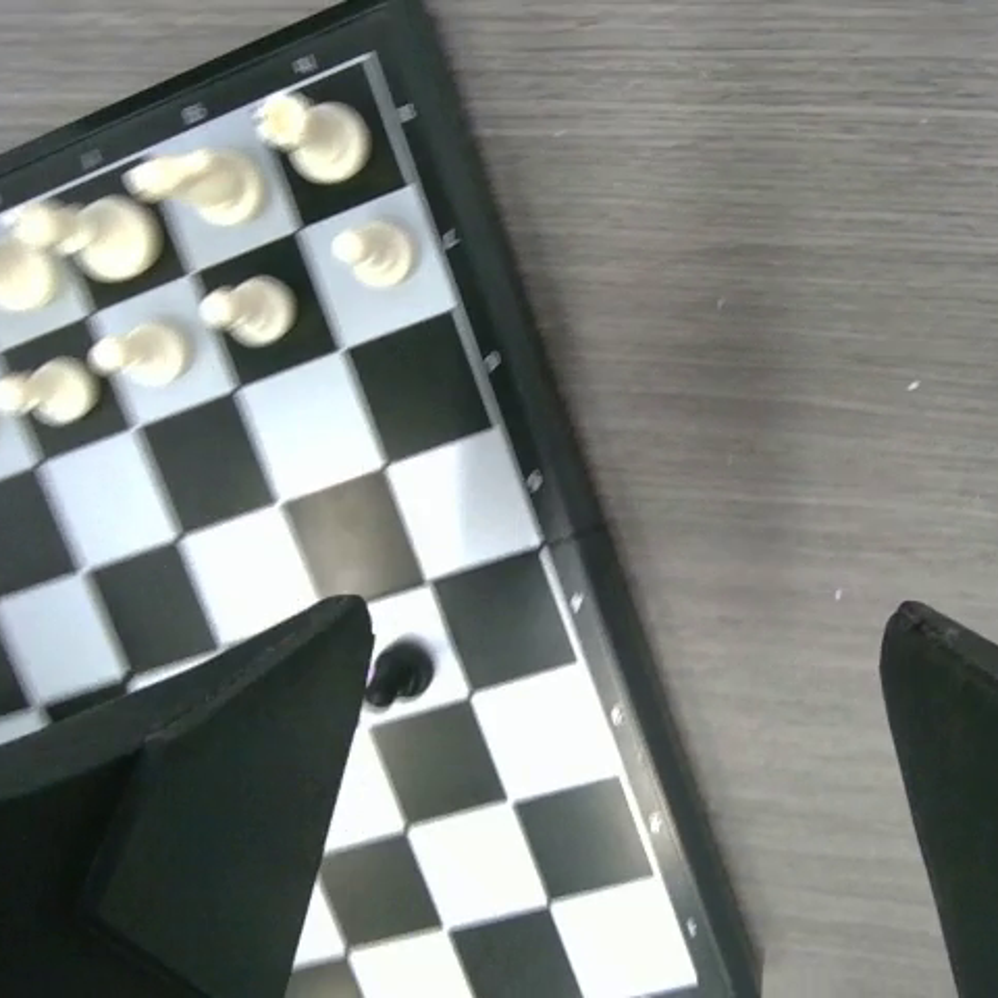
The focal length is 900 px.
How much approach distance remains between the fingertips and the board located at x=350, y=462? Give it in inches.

3.1 inches

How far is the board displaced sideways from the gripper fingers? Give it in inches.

2.8 inches to the left

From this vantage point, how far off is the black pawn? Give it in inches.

9.3 inches

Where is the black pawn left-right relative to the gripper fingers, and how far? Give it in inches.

2.3 inches to the left

